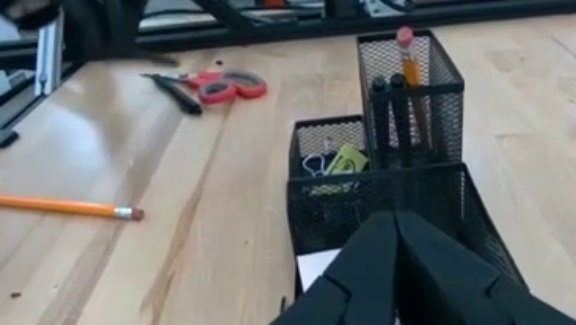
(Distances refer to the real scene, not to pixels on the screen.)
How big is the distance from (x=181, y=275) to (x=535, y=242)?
21.2 cm

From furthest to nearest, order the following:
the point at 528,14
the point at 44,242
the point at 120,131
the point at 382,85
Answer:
1. the point at 528,14
2. the point at 120,131
3. the point at 44,242
4. the point at 382,85

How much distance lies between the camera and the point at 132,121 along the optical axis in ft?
1.693

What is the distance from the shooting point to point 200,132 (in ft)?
1.551

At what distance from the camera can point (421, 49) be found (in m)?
0.327

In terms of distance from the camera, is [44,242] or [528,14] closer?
[44,242]

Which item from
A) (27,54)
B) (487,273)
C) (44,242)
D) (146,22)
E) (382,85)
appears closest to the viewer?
(487,273)

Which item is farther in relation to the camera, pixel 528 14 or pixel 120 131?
pixel 528 14

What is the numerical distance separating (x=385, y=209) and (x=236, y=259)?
0.097 meters

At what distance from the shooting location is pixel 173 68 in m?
0.630

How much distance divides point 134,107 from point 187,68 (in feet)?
0.350

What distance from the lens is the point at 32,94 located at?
605 mm

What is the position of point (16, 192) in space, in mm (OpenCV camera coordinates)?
(-214, 23, 427)

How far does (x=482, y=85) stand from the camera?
47.9 cm

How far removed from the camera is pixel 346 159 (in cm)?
34.7

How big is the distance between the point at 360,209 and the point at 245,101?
0.853 feet

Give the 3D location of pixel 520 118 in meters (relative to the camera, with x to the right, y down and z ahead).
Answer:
(0.197, -0.037, 0.412)

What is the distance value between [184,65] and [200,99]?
0.126m

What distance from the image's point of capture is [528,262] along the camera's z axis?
0.908ft

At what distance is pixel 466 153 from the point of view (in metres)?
0.380

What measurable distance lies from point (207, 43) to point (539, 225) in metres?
0.498

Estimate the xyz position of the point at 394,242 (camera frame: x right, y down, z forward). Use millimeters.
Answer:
(18, 14, 86)

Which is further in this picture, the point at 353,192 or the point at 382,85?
the point at 353,192
